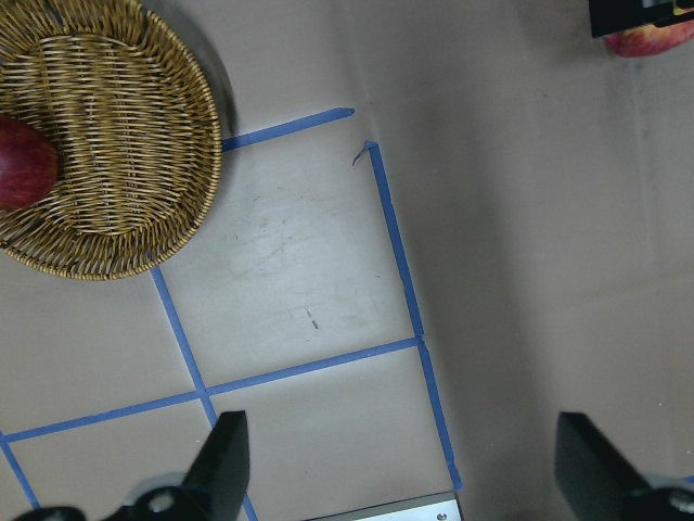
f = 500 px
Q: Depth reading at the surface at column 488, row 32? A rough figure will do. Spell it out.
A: Forty-four centimetres
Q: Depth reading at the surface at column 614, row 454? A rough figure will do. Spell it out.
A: Twelve centimetres
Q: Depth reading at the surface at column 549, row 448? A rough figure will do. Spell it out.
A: Fifty-five centimetres
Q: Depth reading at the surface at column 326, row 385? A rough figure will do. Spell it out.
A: Fifty-three centimetres
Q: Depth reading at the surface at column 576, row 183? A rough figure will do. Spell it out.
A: Forty-seven centimetres
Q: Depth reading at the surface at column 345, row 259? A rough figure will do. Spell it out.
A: Forty-nine centimetres
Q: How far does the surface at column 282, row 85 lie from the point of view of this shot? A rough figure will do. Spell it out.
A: Forty-five centimetres
